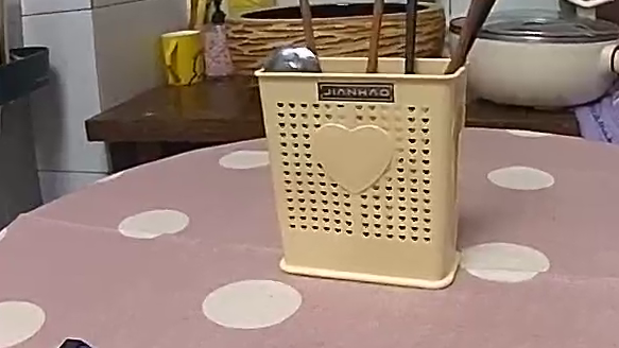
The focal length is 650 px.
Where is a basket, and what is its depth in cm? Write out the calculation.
Position in the image: (360, 151)
Opposite edges: (270, 171), (456, 173)
Apparent size = √((456 - 270)² + (173 - 171)²) = 186 px
Physical size ≈ 13.4 cm
Depth = focal length × physical size / apparent size = 650 × 13.4 / 186 = 46.8 cm
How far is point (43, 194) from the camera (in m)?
1.16
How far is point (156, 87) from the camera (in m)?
1.28
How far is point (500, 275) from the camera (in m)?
0.48
